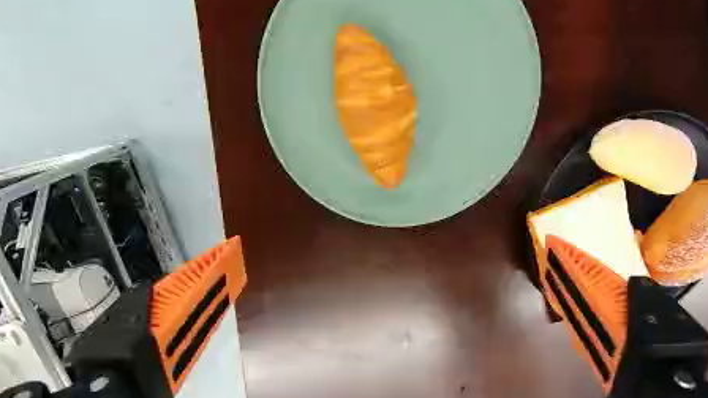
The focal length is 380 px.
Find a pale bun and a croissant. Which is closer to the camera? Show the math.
Pale bun: at (643, 152), depth ≈ 34.9 cm
Croissant: at (375, 106), depth ≈ 30.2 cm
Comparison: 30.2 < 34.9
Answer: croissant
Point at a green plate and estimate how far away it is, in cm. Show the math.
Pixel: (478, 84)
Endpoints: (256, 78), (541, 78)
Apparent span = 541 - 256 = 285 px
True span ≈ 25.3 cm
Depth = focal length × true span / apparent span = 380 × 25.3 / 285 = 33.7 cm
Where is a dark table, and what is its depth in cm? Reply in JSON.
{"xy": [391, 368], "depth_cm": 41.7}
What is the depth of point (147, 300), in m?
0.13
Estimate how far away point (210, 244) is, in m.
1.07
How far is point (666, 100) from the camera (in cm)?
40.4
